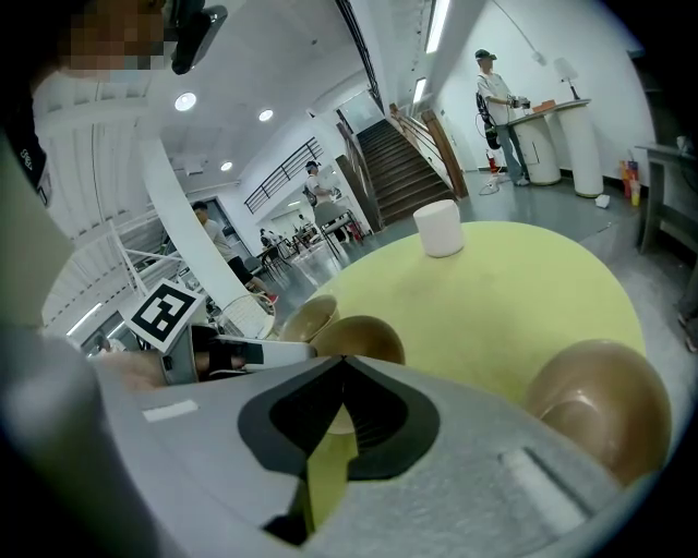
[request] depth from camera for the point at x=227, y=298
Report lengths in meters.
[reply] 1.312 m
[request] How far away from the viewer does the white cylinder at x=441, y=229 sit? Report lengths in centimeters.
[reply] 26.4 cm
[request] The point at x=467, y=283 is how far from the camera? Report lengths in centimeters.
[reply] 20.8 cm
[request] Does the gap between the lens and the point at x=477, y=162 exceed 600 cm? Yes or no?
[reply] No
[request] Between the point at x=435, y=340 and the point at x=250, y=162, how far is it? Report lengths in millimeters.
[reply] 8585 mm
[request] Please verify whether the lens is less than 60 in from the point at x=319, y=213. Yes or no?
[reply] No
